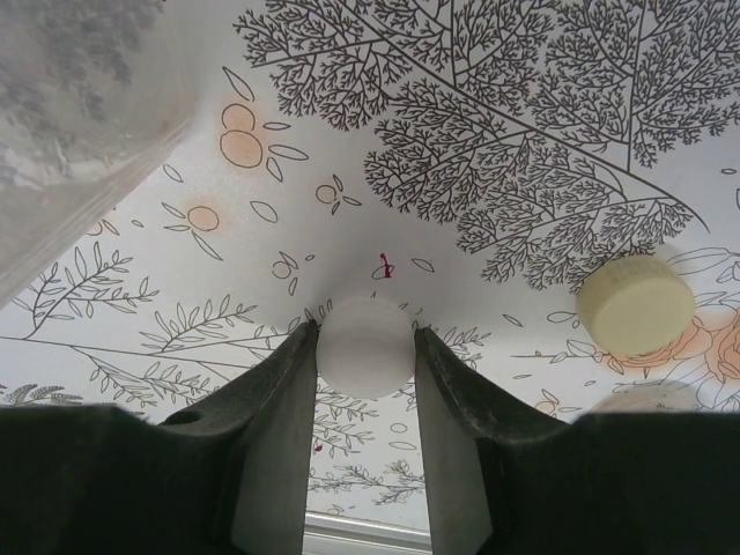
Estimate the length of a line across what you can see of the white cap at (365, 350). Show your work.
True span ≈ 3.2 cm
Opposite edges: (365, 297), (365, 398)
Apparent span = 398 − 297 = 101 px
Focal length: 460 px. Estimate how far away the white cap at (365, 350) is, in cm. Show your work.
Depth = focal length × true span ÷ apparent span = 460 × 3.2 ÷ 101 = 14.6 cm
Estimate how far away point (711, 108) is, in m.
0.109
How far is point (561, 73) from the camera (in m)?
0.106
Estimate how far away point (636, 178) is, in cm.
12.0
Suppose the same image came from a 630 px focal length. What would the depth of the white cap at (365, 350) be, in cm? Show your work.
Depth = focal length × true span ÷ apparent span = 630 × 3.2 ÷ 101 = 20.0 cm
